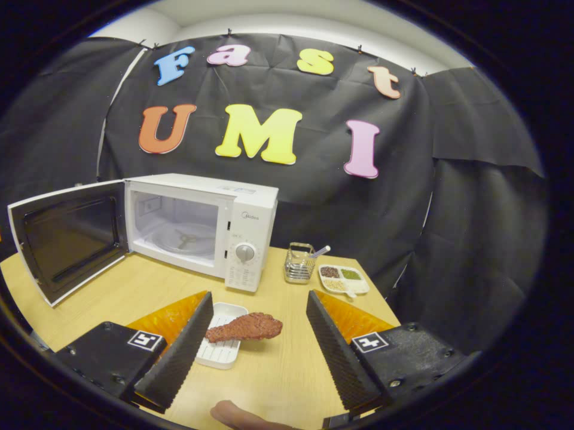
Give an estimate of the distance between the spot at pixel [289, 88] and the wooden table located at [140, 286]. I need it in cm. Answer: About 106.1 centimetres
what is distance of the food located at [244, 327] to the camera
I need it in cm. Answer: About 25.9 centimetres
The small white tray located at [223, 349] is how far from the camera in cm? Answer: About 24.3 centimetres
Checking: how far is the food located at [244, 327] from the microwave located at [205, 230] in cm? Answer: About 50.7 centimetres
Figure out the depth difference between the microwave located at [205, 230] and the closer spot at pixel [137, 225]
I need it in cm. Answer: About 21.9 centimetres
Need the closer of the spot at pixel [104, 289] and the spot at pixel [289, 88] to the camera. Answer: The spot at pixel [104, 289]
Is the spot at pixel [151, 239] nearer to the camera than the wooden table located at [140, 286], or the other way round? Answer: The wooden table located at [140, 286]
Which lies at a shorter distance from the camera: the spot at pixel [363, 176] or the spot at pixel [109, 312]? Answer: The spot at pixel [109, 312]
